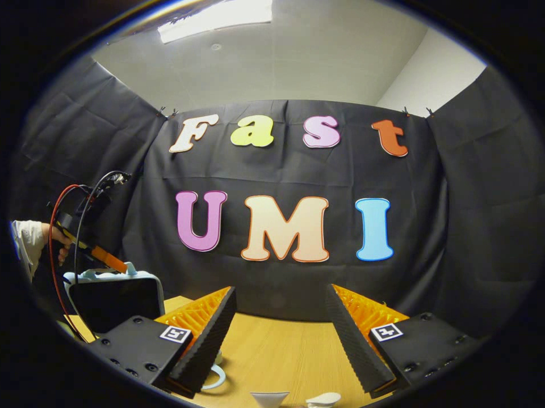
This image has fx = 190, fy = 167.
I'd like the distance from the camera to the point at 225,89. The depth is 215.6 centimetres.
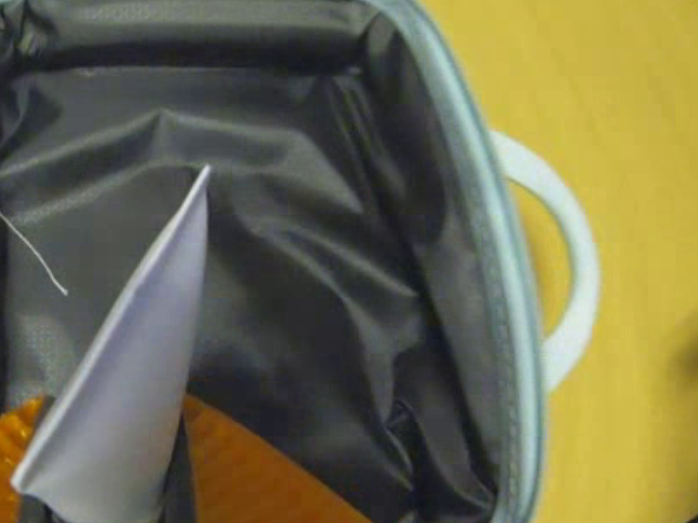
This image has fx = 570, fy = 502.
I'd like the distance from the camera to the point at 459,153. The depth is 23.4 centimetres.
